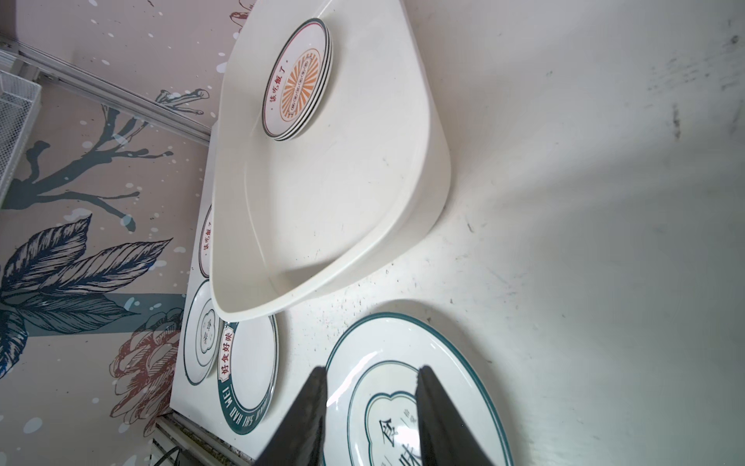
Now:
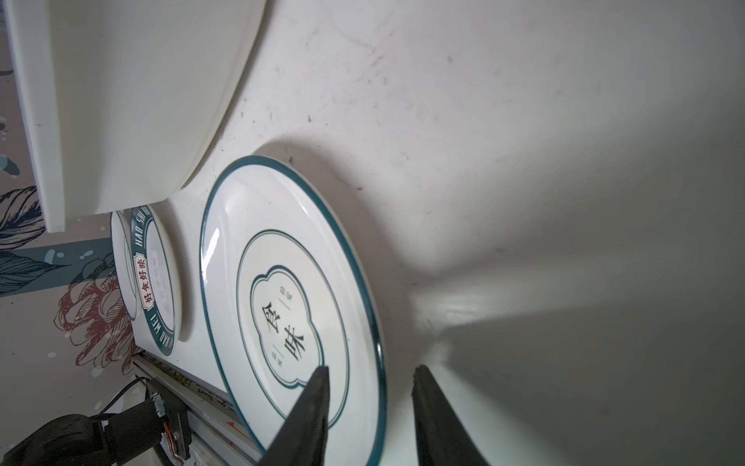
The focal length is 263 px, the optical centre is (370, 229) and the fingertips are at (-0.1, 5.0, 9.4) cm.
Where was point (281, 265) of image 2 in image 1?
[409, 392]
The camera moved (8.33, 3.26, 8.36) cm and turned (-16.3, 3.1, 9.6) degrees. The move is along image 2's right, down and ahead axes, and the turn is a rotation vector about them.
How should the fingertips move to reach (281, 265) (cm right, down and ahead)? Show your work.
In image 1: (409, 392)
Lens distortion: small
With the camera's turn undone = (409, 392) rotated by (16.3, -3.1, -9.6) degrees = (408, 295)
Parallax in x = 408 − 281 = 127 px
Pixels from centre = 408 − 370 = 38 px
Depth = (focal length × move right − pixels from centre × move ahead) ÷ parallax = (263 × 8.33 − 38 × 8.36) ÷ 127 = (2190.79 − 317.68) ÷ 127 = 1873.11 ÷ 127 = 14.7 cm
Right of the camera = (x − centre x) × depth ÷ focal length = (281 − 370) × 14.7 ÷ 263 = -5.0 cm
Down from the camera = (y − centre y) × depth ÷ focal length = (265 − 229) × 14.7 ÷ 263 = 2.0 cm
From the fingertips = (right, down, depth) − fingertips = (-5.0, 2.0, 14.7) − (-0.1, 5.0, 9.4) = (-4.9, -3.0, 5.3) cm
Would the fingertips close on that exact spot? no
